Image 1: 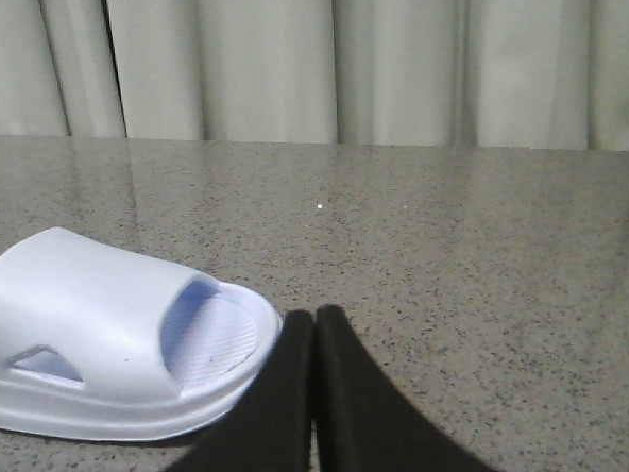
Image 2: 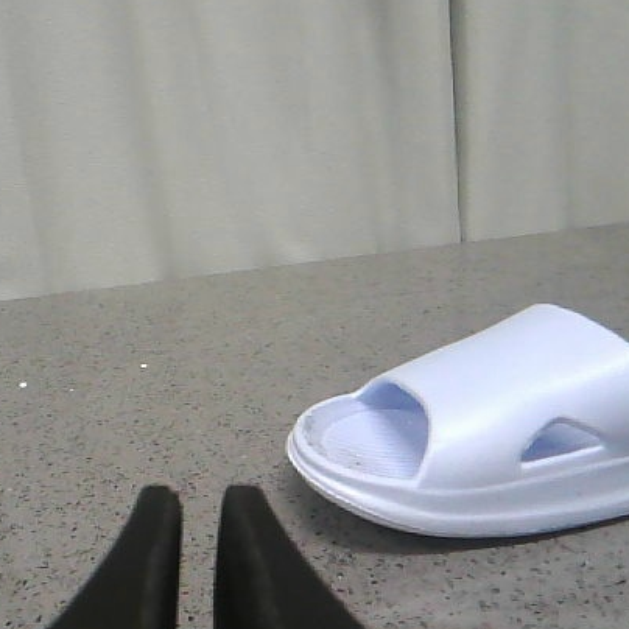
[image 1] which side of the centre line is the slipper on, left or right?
left
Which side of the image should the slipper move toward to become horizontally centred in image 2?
left
